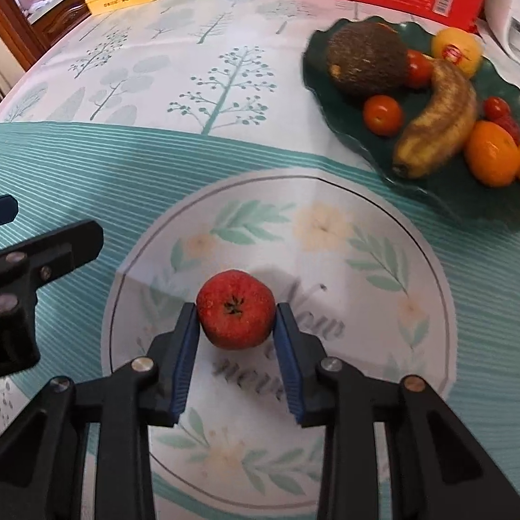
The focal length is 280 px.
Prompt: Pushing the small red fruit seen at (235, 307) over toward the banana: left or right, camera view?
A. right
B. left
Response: A. right

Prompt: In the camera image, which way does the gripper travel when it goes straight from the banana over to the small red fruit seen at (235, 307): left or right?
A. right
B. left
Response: B. left

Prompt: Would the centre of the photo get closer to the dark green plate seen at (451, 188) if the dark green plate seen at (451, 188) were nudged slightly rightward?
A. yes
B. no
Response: B. no

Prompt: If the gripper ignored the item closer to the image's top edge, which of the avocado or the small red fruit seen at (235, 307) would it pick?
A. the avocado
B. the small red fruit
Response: B. the small red fruit

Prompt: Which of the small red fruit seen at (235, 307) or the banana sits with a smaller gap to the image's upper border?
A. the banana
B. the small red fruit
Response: A. the banana

